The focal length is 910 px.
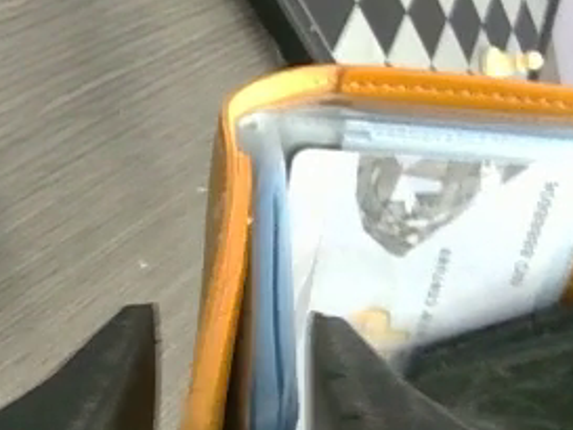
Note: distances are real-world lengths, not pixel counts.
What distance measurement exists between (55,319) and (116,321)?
175 mm

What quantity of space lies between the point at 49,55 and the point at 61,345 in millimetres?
97

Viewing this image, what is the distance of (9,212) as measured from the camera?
28.3cm

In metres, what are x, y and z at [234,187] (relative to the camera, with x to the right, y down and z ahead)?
(-0.009, -0.005, 0.152)

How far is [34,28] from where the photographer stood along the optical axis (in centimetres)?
29.4

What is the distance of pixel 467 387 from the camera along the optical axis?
18.5 centimetres

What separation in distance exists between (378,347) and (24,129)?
0.507 feet

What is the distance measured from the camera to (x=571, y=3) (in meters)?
0.73

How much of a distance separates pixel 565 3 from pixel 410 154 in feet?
2.05

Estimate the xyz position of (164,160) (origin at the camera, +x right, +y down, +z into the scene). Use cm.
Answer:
(-4.7, -2.1, 34.5)

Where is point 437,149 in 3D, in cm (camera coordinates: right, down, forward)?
(2.6, -1.1, 16.1)

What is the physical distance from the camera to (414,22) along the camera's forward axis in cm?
47.8

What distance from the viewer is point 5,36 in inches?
11.20

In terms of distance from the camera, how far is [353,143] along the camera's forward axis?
159mm

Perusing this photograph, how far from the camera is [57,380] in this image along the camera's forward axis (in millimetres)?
107

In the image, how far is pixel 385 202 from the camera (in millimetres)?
167

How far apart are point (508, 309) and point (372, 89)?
0.06 metres

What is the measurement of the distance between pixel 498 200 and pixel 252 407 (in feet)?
0.21

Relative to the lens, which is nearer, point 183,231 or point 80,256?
point 80,256
